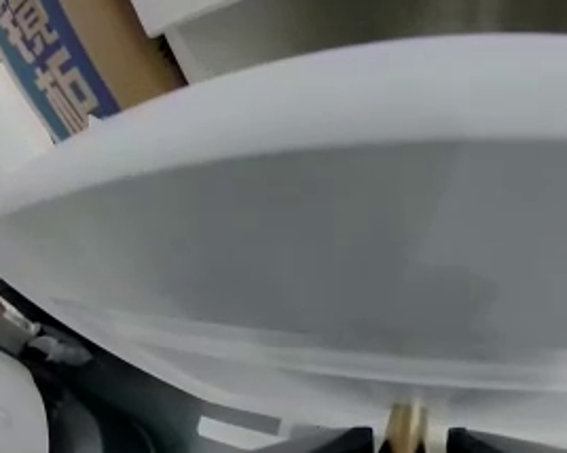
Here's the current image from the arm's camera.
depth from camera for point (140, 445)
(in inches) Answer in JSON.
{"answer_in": 21.3}
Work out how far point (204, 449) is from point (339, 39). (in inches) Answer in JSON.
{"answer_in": 26.3}
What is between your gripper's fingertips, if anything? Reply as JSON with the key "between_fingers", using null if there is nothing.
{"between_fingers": "small gold-coloured piece"}
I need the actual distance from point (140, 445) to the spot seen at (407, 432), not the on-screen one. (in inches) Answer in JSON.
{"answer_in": 25.3}
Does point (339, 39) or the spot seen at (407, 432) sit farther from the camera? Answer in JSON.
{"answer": "point (339, 39)"}
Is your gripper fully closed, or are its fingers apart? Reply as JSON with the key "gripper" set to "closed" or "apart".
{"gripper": "apart"}
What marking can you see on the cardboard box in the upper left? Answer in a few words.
Large pale characters on blue
